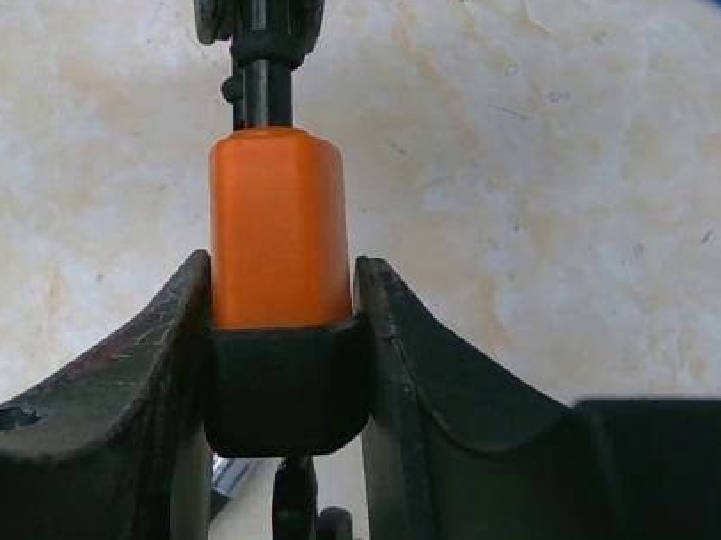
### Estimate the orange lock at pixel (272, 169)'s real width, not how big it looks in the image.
About 1.9 cm.

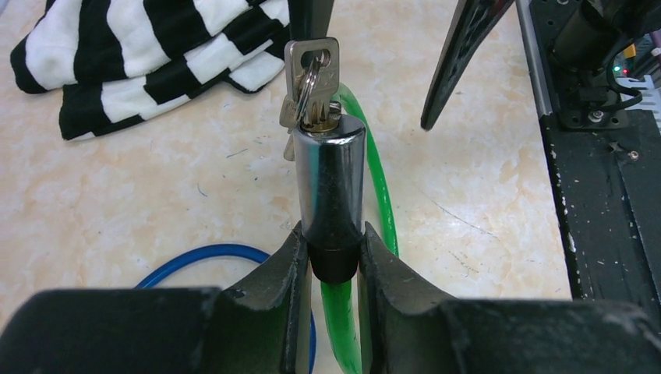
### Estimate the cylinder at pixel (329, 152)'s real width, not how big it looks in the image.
About 1.9 cm.

